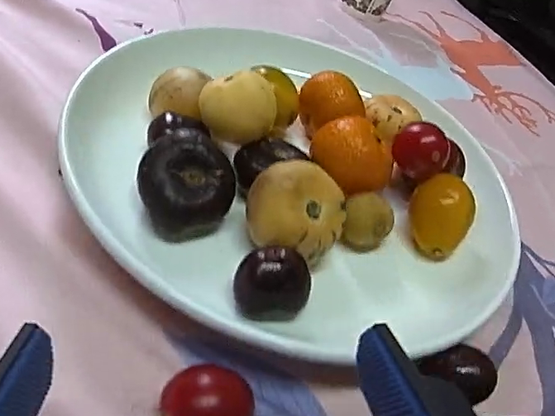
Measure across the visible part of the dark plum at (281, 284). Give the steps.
Physical span ≈ 3.2 cm
Opposite edges: (232, 284), (311, 284)
Span in pixels = 311 - 232 = 79 px
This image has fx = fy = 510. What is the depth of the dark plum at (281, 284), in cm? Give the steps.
Depth = focal length · physical span / span in pixels = 510 · 3.2 / 79 = 20.7 cm
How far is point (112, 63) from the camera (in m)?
0.286
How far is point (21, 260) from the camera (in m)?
0.214
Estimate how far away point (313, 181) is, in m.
0.220
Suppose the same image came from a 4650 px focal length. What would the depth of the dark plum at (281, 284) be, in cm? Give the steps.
Depth = focal length · physical span / span in pixels = 4650 · 3.2 / 79 = 188.4 cm
